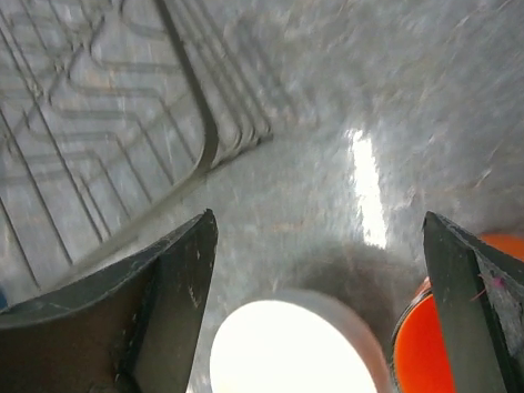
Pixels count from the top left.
> Does the dish rack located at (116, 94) appear on the right-hand side relative to the gripper? Reply YES or NO.
NO
> How far is it, along the gripper's heading, from the fingertips to the dish rack? Roughly is fine.
21 centimeters
